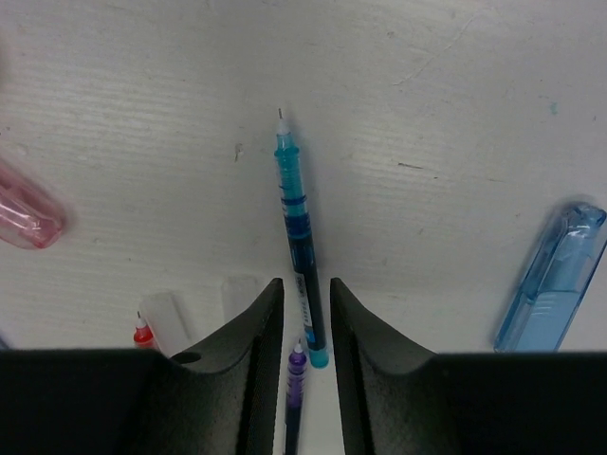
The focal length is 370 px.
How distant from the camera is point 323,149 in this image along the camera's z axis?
0.443ft

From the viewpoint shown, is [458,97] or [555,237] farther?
[555,237]

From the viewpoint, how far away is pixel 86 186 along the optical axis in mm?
140

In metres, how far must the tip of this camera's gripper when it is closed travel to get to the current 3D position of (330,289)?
0.01

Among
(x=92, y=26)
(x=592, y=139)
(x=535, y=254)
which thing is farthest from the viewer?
(x=535, y=254)

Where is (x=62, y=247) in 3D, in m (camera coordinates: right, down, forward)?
(-0.103, 0.006, 0.153)

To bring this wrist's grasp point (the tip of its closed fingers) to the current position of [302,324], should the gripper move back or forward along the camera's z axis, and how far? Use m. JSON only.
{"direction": "forward", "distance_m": 0.029}

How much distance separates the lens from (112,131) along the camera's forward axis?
0.13 meters

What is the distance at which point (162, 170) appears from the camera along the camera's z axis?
0.451 ft

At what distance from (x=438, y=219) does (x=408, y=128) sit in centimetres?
4.1

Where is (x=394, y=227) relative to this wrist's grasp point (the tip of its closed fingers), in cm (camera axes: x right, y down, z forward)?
(3.5, -2.0, 0.3)

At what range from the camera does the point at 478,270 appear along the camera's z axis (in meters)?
0.17

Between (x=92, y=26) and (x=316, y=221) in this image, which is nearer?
(x=92, y=26)

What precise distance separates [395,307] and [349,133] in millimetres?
86

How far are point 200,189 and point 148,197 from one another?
2.1 cm

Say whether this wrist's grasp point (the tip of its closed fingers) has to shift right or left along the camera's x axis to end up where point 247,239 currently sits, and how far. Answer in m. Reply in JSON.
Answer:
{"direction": "left", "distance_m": 0.025}

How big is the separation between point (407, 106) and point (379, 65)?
17 mm

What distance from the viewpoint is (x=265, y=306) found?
113 mm

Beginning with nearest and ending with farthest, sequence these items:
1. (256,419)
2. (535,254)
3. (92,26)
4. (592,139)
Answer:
(256,419)
(92,26)
(592,139)
(535,254)

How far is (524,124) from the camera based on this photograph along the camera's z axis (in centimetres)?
13.2

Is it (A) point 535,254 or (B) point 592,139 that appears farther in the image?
(A) point 535,254

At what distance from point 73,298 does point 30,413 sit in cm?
16.0

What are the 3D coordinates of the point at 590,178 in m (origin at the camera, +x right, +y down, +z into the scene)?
(0.109, -0.021, 0.144)

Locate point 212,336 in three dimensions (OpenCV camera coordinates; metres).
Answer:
(-0.024, 0.025, 0.091)

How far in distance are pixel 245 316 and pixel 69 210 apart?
0.09 meters

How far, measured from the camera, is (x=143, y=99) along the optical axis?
0.12 metres

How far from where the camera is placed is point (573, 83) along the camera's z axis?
0.13 meters
